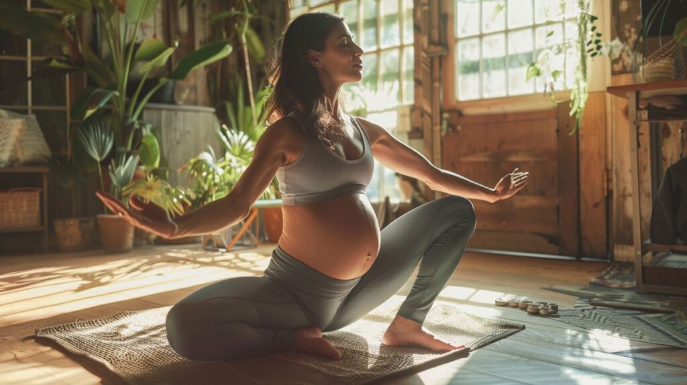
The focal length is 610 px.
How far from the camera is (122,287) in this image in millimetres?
3205

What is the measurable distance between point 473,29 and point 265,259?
2.23 m

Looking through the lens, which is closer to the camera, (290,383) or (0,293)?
(290,383)

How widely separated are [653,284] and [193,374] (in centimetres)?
225

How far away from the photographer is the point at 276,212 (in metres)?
5.28

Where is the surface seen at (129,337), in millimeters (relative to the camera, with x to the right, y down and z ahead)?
(-743, 503, 2111)

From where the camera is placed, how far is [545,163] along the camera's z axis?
409cm

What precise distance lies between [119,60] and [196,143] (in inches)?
40.7

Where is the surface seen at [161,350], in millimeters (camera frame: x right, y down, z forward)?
(-577, 501, 1924)

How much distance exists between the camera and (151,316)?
2434mm

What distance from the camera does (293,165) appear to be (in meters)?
1.69

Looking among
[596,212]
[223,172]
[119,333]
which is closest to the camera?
[119,333]

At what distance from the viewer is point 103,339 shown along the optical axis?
2100 millimetres

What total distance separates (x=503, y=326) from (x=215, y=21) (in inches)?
188

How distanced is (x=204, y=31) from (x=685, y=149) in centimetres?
448

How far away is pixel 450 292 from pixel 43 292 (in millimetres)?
2049

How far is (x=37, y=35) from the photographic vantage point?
4.59 m

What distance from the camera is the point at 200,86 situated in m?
6.04

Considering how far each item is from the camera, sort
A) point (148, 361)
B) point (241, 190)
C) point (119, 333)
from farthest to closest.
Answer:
point (119, 333) → point (148, 361) → point (241, 190)

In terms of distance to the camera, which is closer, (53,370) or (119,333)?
(53,370)

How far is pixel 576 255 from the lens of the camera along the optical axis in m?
3.96

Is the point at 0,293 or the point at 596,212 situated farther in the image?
the point at 596,212

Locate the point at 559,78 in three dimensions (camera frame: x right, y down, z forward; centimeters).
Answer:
(140, -74, 392)
